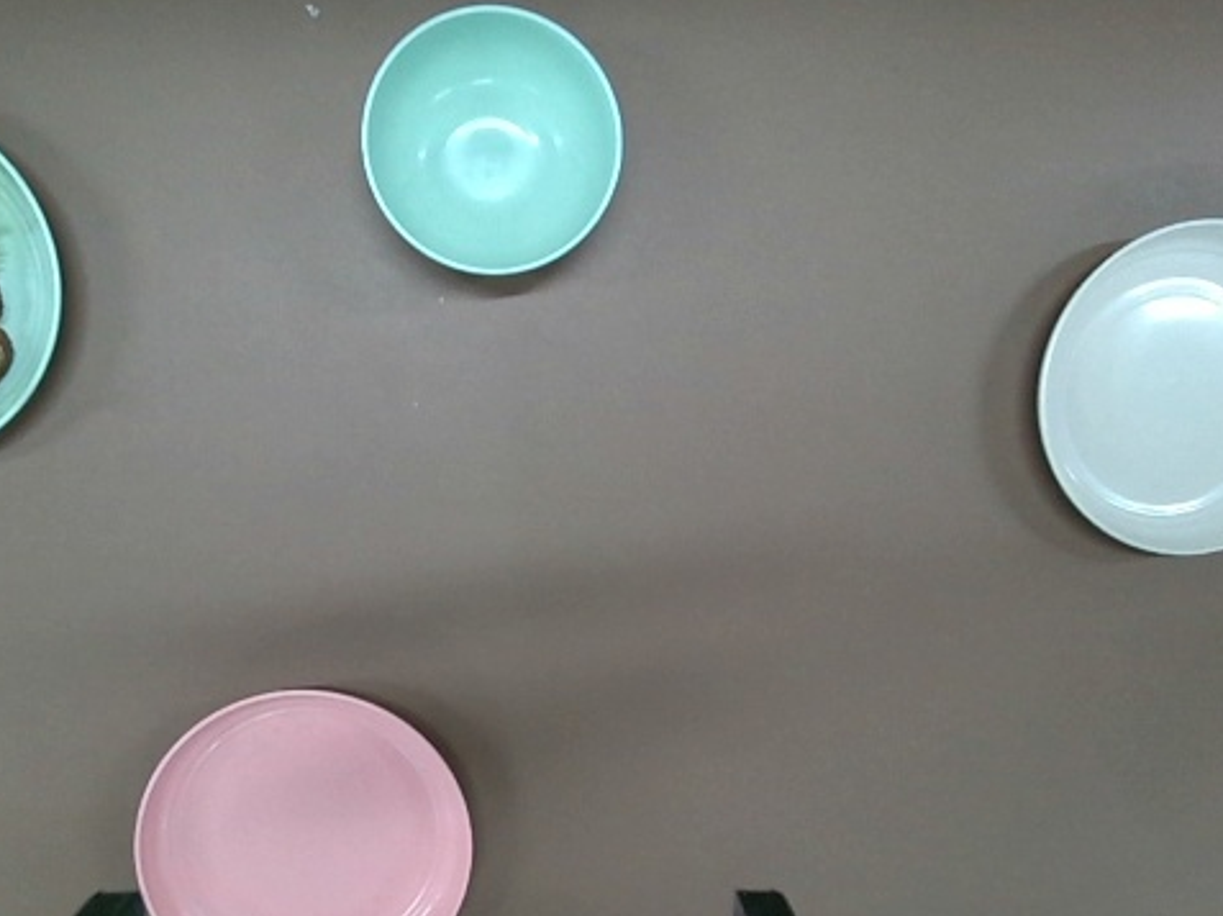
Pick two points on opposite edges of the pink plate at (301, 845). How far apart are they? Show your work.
Real size ≈ 19.6 cm
Edge pixels: (137, 848), (470, 848)
Apparent size = 470 − 137 = 333 px
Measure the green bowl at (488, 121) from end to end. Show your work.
Real size ≈ 13.3 cm
Edge pixels: (492, 6), (492, 273)
Apparent size = 273 − 6 = 267 px
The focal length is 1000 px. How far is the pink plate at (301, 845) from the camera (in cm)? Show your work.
Depth = focal length × real size ÷ apparent size = 1000 × 19.6 ÷ 333 = 58.9 cm
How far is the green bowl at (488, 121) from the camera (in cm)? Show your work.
Depth = focal length × real size ÷ apparent size = 1000 × 13.3 ÷ 267 = 49.8 cm
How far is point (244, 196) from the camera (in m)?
0.554
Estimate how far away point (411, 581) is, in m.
0.590
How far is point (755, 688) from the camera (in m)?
0.611
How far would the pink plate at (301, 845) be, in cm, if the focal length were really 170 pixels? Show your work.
Depth = focal length × real size ÷ apparent size = 170 × 19.6 ÷ 333 = 10.0 cm
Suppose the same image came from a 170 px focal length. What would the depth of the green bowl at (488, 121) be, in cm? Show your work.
Depth = focal length × real size ÷ apparent size = 170 × 13.3 ÷ 267 = 8.5 cm
